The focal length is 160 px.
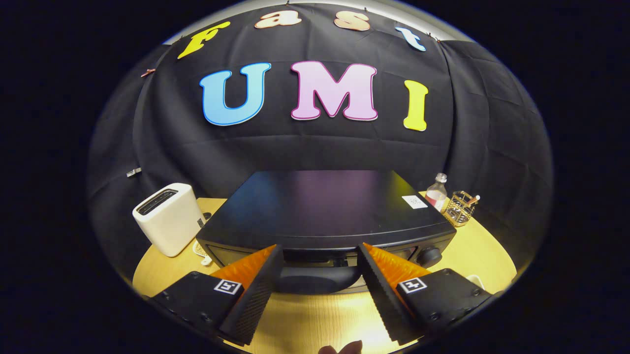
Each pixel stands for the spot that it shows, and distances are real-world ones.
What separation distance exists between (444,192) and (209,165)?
2.996 ft

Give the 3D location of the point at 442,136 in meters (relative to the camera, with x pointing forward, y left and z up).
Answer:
(0.695, -0.716, 0.310)

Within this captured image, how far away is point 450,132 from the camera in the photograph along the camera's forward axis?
68.1 centimetres

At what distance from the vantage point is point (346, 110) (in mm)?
596

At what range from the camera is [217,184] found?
0.68m

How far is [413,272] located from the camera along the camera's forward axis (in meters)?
0.08

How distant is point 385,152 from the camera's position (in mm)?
704

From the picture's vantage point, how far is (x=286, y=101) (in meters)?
0.55

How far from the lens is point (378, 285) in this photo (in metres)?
0.08

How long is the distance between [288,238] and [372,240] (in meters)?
0.09

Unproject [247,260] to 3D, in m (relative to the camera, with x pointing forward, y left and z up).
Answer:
(0.105, 0.056, -0.070)

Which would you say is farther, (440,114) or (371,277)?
(440,114)

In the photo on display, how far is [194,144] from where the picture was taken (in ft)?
1.85

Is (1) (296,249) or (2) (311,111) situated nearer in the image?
(1) (296,249)

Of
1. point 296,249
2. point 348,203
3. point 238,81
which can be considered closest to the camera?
point 296,249

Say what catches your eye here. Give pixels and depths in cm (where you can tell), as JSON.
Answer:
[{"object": "small bottle", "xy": [436, 193], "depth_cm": 35.0}, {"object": "wire holder", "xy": [461, 208]}, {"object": "white toaster", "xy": [167, 219]}, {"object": "wooden bench", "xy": [315, 315]}, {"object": "control knob", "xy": [429, 256], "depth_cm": 15.0}, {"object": "toaster oven", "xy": [319, 207], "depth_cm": 21.5}]

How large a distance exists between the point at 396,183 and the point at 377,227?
156mm

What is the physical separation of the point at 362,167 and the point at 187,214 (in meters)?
0.71
